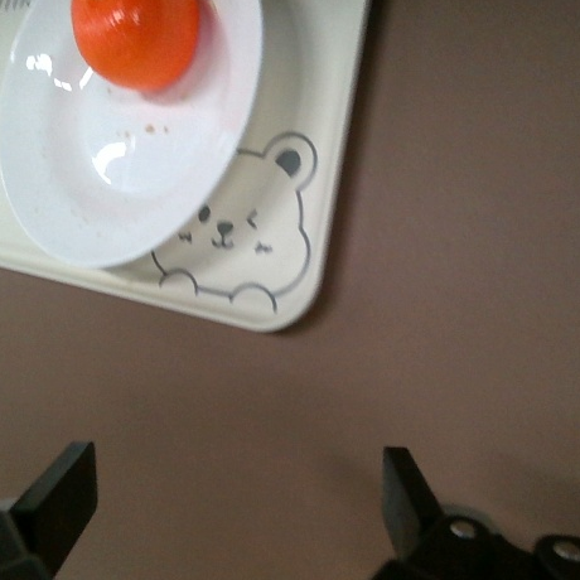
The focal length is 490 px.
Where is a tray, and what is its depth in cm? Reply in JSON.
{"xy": [251, 276], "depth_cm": 28.3}
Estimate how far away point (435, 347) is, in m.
0.234
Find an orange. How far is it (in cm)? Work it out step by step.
Position in the image: (136, 22)
Edge pixels: (73, 33), (197, 33)
Size in pixels = 197 − 73 = 124 px
True size ≈ 7.1 cm
Depth = focal length × true size ÷ size in pixels = 490 × 7.1 ÷ 124 = 28.1 cm
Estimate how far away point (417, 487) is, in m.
0.122
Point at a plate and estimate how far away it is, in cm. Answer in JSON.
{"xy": [109, 167], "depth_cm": 34.8}
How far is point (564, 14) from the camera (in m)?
0.218
